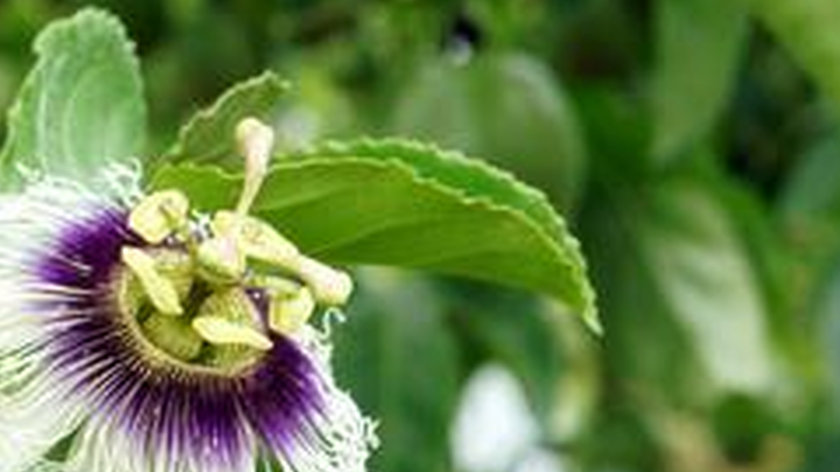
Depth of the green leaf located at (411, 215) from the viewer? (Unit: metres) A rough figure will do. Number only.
0.59
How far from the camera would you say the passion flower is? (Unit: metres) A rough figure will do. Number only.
0.58
